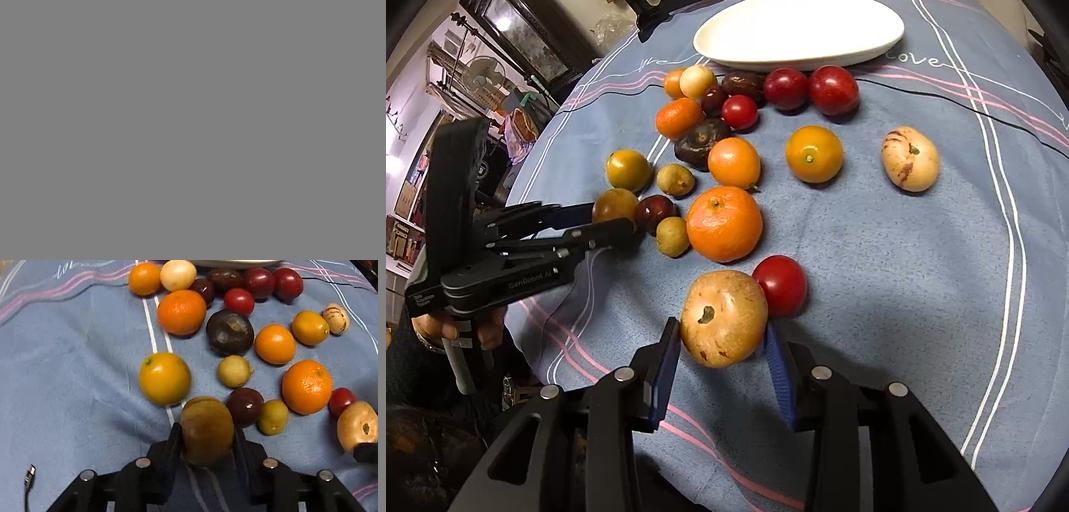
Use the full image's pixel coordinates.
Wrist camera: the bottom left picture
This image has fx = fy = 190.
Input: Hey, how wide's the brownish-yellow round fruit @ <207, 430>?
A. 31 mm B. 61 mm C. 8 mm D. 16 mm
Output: A
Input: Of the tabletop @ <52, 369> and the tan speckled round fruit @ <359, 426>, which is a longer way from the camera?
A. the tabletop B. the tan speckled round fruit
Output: A
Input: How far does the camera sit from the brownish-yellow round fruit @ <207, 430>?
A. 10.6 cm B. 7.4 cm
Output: A
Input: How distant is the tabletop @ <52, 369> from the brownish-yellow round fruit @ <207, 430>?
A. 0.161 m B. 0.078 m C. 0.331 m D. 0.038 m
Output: A
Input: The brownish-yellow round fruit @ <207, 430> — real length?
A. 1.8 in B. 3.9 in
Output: A
